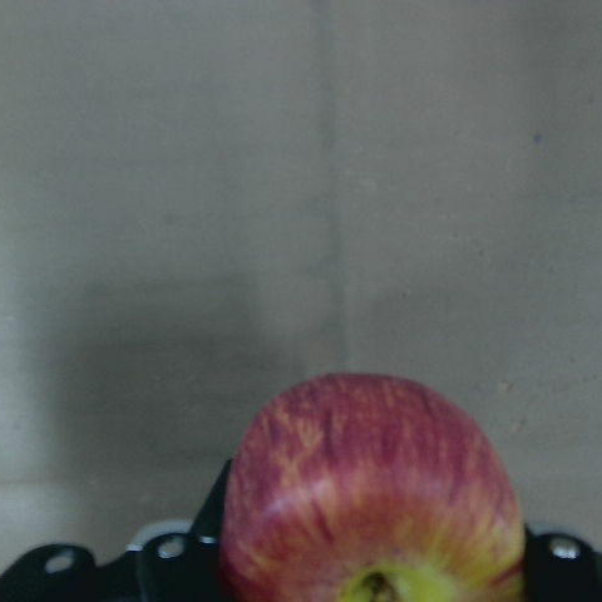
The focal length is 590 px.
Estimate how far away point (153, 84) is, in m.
0.171
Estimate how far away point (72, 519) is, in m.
0.197
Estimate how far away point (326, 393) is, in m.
0.124
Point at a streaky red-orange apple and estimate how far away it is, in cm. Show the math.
Pixel: (369, 494)
Edge pixels: (227, 487), (511, 487)
Span in pixels = 511 − 227 = 284 px
Real span ≈ 5.7 cm
Distance = focal length × real span ÷ span in pixels = 590 × 5.7 ÷ 284 = 11.8 cm
